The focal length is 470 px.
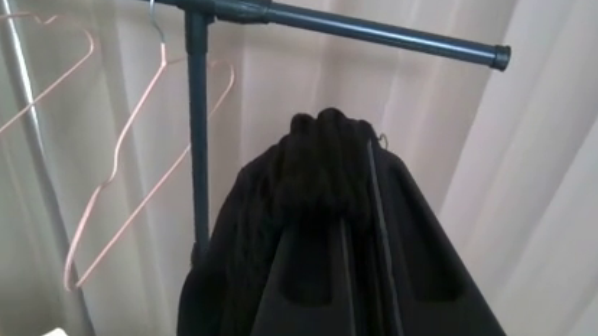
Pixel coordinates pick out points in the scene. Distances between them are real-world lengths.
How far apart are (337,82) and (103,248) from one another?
704 millimetres

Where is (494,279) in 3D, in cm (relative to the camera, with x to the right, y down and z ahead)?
(42.0, 23.8, 98.5)

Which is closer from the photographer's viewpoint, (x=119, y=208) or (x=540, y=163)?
(x=540, y=163)

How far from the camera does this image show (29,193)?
3.397 feet

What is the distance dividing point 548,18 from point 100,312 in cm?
121.0

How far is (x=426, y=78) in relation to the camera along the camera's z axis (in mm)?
739

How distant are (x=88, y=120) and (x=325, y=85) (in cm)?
46.6

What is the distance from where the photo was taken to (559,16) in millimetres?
644

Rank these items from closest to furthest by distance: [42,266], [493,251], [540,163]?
[540,163]
[493,251]
[42,266]

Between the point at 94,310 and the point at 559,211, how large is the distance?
112.2 centimetres

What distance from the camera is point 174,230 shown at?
41.34 inches

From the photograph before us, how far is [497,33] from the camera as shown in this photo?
26.45 inches

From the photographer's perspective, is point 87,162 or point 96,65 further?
point 87,162

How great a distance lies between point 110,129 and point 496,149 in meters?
0.706

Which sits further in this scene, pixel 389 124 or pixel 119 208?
pixel 119 208

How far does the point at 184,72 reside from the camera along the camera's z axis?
81.7 centimetres

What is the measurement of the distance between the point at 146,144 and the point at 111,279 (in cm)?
46.9

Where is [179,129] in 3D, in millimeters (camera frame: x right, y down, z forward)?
(-219, -72, 890)

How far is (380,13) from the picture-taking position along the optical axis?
0.696 m

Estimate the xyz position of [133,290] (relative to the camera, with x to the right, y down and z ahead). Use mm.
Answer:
(-429, 322, 1244)

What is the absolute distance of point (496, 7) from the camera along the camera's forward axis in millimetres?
656

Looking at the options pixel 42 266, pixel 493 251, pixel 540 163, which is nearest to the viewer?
pixel 540 163

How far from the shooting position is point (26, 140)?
0.946 metres
